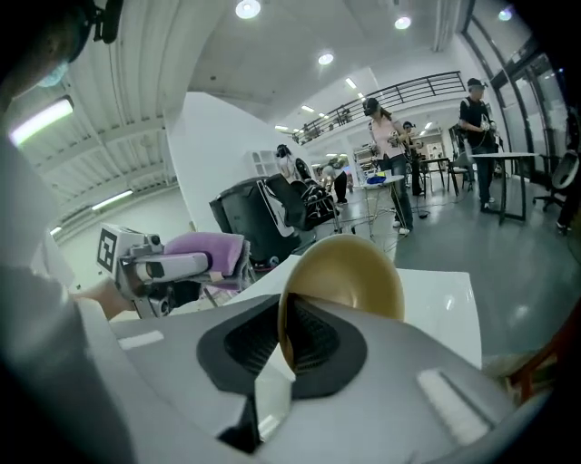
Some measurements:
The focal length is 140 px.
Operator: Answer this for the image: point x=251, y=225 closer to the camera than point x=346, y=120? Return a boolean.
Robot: true
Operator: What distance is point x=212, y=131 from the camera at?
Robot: 236 cm
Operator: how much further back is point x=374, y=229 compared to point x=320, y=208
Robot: 29 cm
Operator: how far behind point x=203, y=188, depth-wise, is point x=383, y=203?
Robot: 105 cm
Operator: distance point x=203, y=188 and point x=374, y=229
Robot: 233 cm
